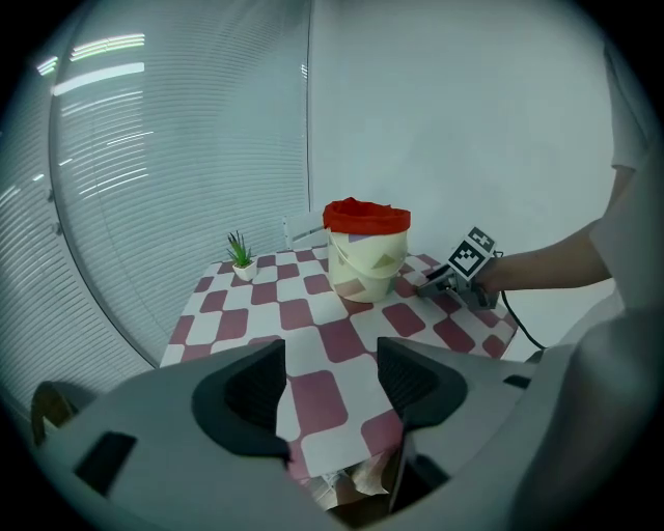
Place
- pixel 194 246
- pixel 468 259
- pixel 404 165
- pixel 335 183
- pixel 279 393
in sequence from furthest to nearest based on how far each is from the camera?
pixel 335 183
pixel 404 165
pixel 194 246
pixel 468 259
pixel 279 393

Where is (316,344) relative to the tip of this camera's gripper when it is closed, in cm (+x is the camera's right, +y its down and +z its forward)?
(-3.5, 8.4, 14.4)

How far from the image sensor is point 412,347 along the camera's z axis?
2.68 inches

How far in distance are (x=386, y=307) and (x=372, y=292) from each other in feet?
0.158

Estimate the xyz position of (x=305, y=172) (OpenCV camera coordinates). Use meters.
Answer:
(-0.148, -0.506, 0.769)

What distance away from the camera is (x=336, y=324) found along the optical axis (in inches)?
11.65

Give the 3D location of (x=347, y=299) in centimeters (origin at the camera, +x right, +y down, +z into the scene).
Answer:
(3.3, 7.8, 35.7)

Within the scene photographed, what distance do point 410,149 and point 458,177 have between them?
0.927 ft

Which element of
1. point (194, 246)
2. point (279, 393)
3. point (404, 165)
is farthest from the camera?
point (404, 165)

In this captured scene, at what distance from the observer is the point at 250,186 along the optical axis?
23.31 inches

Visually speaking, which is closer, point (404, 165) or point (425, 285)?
point (425, 285)

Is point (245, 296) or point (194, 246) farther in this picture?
point (194, 246)

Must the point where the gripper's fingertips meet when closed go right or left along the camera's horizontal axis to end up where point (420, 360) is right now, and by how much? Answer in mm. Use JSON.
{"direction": "right", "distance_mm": 29}

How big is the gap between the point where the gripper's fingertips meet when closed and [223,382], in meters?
0.084

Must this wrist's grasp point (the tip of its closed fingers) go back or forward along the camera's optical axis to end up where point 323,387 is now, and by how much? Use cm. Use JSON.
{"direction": "forward", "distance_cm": 8.1}

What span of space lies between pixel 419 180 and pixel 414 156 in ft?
0.444

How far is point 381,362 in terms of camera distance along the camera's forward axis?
0.088 m

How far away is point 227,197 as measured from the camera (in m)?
0.536

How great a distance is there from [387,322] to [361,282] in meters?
0.097

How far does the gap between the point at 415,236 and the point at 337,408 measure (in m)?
0.898

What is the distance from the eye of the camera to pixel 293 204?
792 mm

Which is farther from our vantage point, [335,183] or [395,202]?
[335,183]

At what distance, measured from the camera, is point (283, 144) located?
0.621 meters

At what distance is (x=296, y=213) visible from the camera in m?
0.825

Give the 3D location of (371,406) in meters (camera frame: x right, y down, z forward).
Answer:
(0.053, 0.189, 0.166)

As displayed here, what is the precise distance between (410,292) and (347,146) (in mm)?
968

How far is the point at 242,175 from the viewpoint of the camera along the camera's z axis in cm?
54.8
